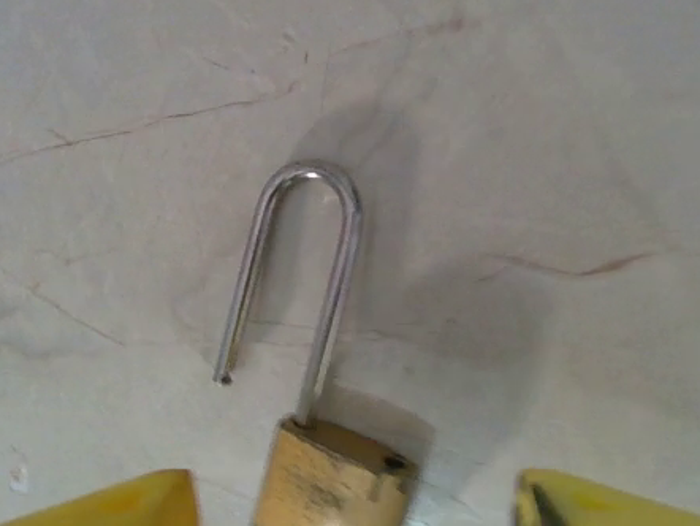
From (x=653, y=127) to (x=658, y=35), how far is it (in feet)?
0.05

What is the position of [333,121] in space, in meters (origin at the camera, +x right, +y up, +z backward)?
(-0.003, 0.029, -0.129)

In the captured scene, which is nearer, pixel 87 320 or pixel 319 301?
pixel 319 301

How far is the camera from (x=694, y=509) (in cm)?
11.4

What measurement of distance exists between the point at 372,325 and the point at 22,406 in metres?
0.10

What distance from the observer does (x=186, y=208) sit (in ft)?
0.47

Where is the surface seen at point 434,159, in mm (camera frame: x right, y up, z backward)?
(17, 20, -123)

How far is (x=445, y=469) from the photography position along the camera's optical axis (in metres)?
0.13

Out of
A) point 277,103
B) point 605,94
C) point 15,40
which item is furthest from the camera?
point 15,40

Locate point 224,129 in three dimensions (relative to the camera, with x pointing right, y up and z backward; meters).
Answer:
(-0.028, 0.029, -0.137)

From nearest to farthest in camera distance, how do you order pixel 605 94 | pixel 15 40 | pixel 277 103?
pixel 605 94 → pixel 277 103 → pixel 15 40

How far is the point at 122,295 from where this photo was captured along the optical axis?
0.493ft

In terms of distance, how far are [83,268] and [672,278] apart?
13.1cm

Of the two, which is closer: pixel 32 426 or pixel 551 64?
pixel 551 64

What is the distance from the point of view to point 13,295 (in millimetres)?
162

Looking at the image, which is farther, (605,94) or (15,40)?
(15,40)

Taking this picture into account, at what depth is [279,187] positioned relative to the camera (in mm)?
134

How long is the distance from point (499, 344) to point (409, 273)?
2.3cm

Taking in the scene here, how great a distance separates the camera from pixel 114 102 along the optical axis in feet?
0.48

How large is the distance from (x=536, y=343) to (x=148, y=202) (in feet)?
0.30

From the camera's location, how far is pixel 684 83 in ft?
0.35

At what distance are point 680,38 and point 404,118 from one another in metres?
0.05

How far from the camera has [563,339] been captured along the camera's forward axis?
0.12 meters
